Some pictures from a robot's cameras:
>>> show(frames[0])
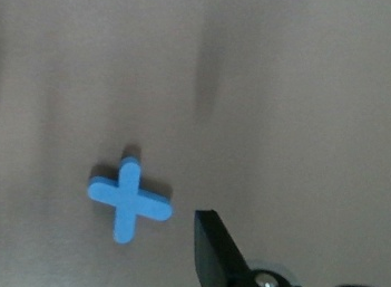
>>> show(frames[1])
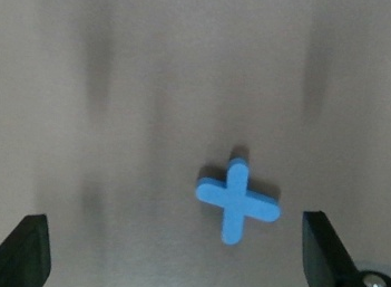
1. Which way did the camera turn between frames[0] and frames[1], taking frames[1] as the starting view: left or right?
Right
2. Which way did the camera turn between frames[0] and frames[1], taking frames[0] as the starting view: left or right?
Left
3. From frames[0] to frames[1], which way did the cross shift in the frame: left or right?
Right
